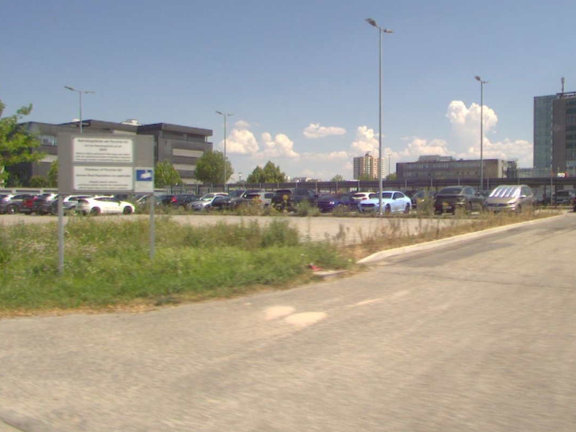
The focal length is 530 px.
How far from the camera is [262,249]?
10.1 meters

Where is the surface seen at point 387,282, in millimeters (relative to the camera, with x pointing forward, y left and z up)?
(8545, -1634, -1049)

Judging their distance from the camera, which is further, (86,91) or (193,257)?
(86,91)

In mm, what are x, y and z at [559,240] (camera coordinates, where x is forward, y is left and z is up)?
(14081, -7667, -677)

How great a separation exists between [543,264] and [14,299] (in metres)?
8.90

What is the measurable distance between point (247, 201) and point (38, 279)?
90.4 feet

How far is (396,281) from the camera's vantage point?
868cm

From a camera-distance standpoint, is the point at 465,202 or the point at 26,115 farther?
the point at 465,202

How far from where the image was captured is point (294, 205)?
104 feet

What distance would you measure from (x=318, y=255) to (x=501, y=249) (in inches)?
200

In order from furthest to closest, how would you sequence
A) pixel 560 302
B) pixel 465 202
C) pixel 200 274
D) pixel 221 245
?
pixel 465 202, pixel 221 245, pixel 200 274, pixel 560 302

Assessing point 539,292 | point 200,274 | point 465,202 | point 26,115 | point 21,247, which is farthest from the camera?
point 465,202

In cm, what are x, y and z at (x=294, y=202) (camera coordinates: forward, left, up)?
(3205, -49, 80)

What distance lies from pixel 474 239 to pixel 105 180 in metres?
10.6

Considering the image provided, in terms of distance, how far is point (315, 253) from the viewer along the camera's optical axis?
9.93 metres

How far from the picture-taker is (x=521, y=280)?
8219 mm

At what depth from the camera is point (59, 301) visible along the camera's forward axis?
8194mm

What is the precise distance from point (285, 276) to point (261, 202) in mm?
27428

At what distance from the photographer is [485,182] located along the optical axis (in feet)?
150

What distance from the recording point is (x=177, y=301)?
798cm

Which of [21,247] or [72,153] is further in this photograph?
[21,247]

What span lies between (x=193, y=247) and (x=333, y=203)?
2281cm

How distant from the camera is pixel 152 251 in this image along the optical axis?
974 cm
